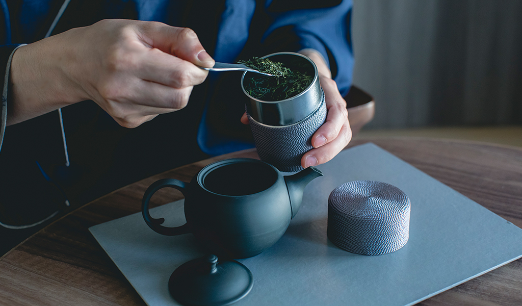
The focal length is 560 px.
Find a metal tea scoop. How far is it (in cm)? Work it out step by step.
Position in the image: (233, 68)
Opposite edges: (198, 66), (272, 74)
Span in pixels = √((272 − 198)² + (74 − 66)²) = 74 px
Actual span ≈ 7.0 cm
Distance = focal length × actual span ÷ span in pixels = 560 × 7.0 ÷ 74 = 53.0 cm
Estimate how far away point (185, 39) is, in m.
0.50
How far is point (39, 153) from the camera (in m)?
0.74
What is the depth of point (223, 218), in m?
0.50
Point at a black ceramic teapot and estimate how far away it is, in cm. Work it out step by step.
Position in the image: (235, 205)
Opposite edges: (145, 218), (321, 175)
Span in pixels = √((321 − 145)² + (218 − 175)²) = 181 px
Actual span ≈ 17.0 cm
Distance = focal length × actual span ÷ span in pixels = 560 × 17.0 ÷ 181 = 52.6 cm
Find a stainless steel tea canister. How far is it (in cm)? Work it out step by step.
Position in the image: (287, 117)
Opposite edges: (277, 167), (299, 54)
Span in pixels = √((299 − 277)² + (167 − 54)²) = 115 px
Actual span ≈ 11.5 cm
Distance = focal length × actual span ÷ span in pixels = 560 × 11.5 ÷ 115 = 56.0 cm
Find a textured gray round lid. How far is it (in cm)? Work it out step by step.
Position in the image: (368, 217)
Opposite edges: (328, 212), (409, 222)
Span in pixels = √((409 − 328)² + (222 − 212)²) = 82 px
Actual span ≈ 7.9 cm
Distance = focal length × actual span ÷ span in pixels = 560 × 7.9 ÷ 82 = 54.0 cm
